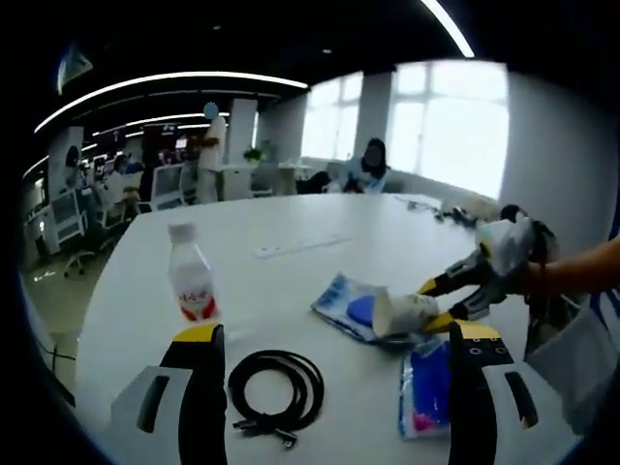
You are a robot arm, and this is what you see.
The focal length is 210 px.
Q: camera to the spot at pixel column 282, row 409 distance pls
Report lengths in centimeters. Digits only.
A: 16.3
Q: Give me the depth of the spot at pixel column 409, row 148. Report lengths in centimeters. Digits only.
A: 247.9
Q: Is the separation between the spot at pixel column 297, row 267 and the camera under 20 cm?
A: no
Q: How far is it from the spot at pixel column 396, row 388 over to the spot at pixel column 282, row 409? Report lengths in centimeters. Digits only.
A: 14.1
